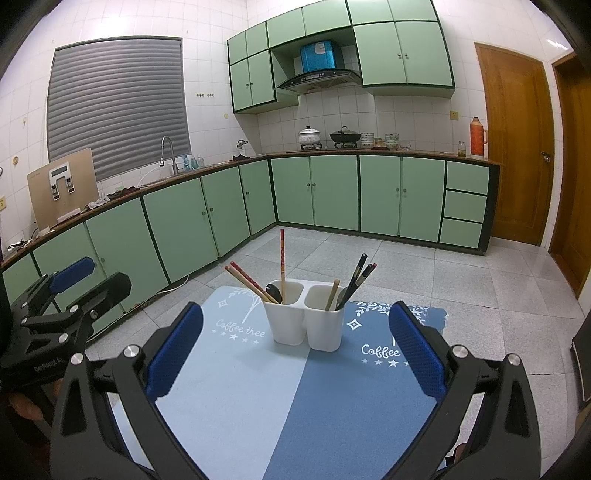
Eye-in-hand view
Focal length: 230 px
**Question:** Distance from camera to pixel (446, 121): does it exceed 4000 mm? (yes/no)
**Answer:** no

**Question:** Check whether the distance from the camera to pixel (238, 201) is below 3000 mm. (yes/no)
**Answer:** yes

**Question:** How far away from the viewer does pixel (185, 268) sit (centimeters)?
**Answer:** 159.3 cm

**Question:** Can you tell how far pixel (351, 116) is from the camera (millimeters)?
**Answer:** 2084 mm

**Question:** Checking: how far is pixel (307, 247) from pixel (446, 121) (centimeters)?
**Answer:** 183.3 cm

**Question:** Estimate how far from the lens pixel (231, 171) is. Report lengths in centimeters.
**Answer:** 183.6 cm

